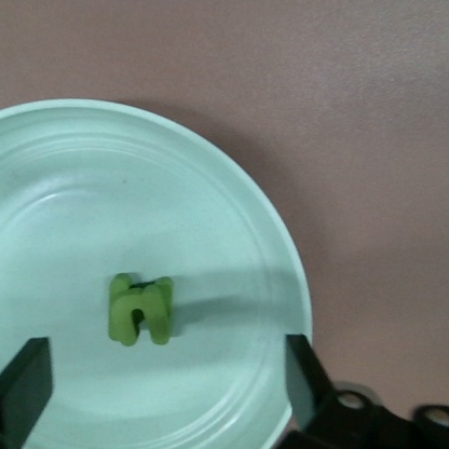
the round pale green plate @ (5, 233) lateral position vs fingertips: left: 8 centimeters
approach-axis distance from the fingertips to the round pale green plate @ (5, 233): 4 centimeters
